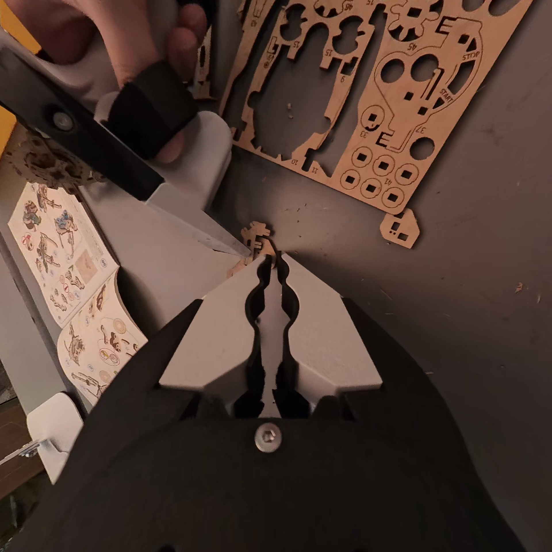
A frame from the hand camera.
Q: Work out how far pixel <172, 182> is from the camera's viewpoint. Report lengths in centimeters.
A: about 12.0 centimeters
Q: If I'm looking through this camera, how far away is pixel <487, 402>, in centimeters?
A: about 12.1 centimeters
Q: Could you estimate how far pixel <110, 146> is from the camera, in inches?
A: about 3.8 inches
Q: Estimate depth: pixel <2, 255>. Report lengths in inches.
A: about 12.3 inches
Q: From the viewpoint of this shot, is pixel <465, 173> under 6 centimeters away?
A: nope
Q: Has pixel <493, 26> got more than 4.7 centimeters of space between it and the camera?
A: yep
